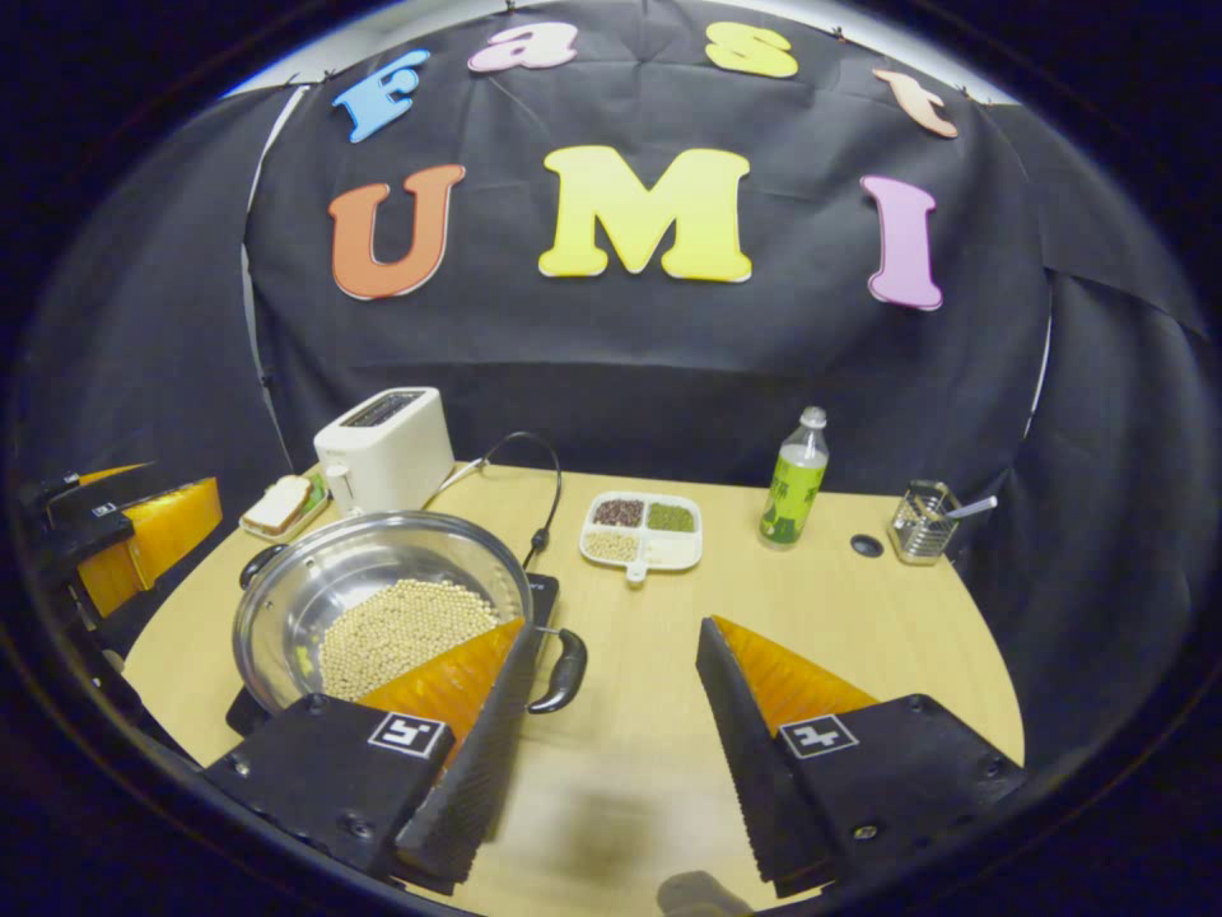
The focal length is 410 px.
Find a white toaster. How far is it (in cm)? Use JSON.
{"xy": [382, 447], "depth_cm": 45.5}
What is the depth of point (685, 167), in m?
0.502
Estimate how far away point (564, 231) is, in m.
0.566
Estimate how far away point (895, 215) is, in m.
0.466
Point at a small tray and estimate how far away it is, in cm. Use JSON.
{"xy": [665, 549], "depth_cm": 50.8}
